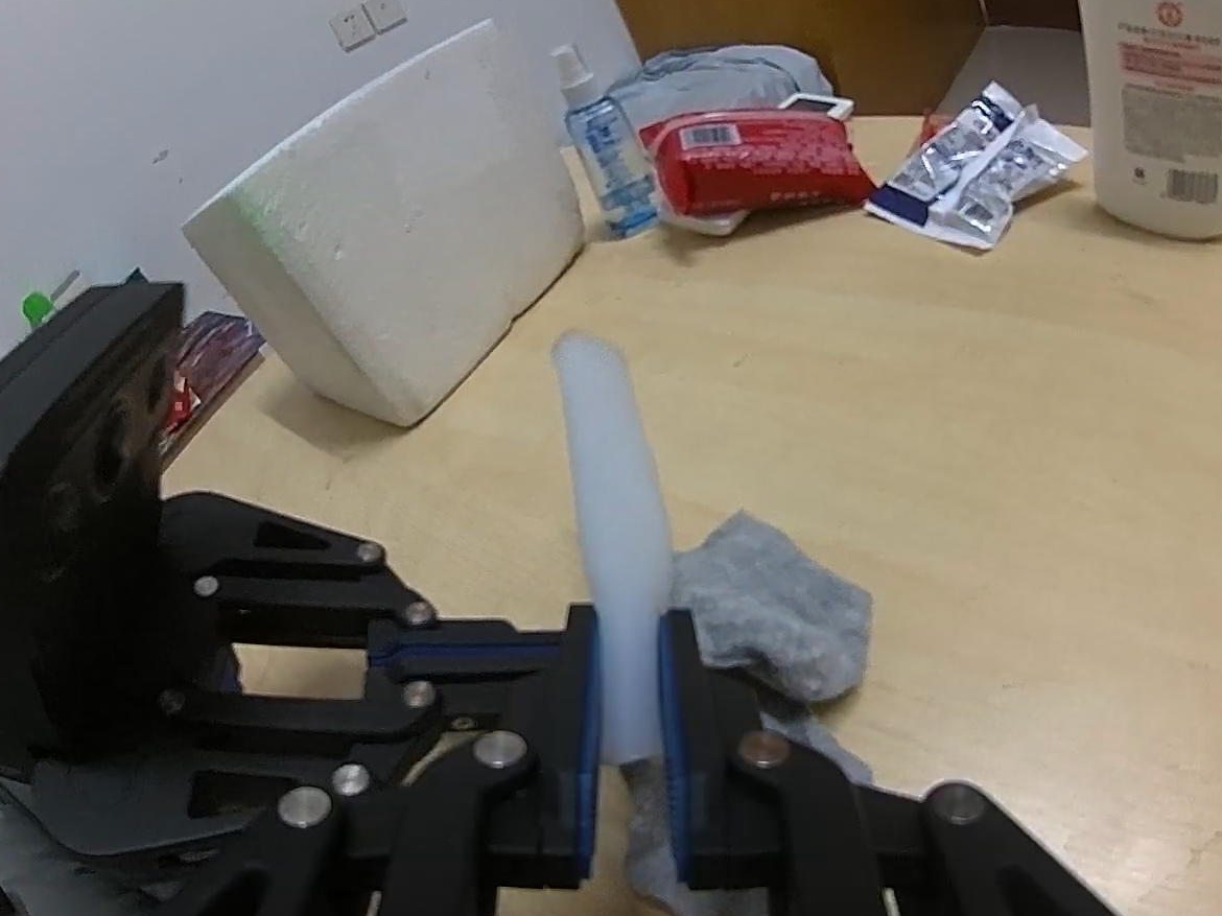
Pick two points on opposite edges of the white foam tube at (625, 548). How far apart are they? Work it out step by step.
Actual span: about 1.7 cm
Opposite edges: (581, 554), (670, 543)
Apparent span = sqrt((670 - 581)^2 + (554 - 543)^2) = 90 px
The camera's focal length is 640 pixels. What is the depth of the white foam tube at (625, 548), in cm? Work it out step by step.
Depth = focal length * actual span / apparent span = 640 * 1.7 / 90 = 12.1 cm
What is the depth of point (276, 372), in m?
0.498
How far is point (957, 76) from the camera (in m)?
2.198
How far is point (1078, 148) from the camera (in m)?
0.248
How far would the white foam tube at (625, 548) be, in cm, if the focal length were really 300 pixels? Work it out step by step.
Depth = focal length * actual span / apparent span = 300 * 1.7 / 90 = 5.7 cm
